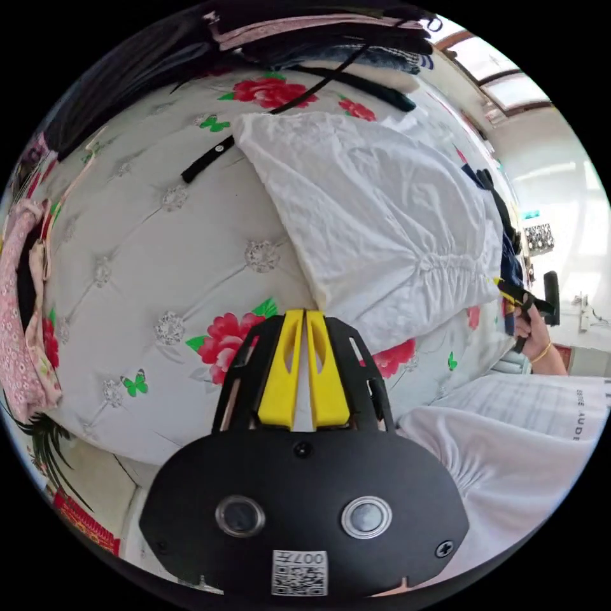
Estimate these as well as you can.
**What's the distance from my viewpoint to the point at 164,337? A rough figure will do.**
around 8 in

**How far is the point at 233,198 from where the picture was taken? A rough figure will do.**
around 8 in

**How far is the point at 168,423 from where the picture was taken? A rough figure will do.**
around 7 in

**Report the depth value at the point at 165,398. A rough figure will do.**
around 7 in

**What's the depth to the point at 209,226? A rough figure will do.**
around 8 in

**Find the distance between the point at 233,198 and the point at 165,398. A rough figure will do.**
around 12 in

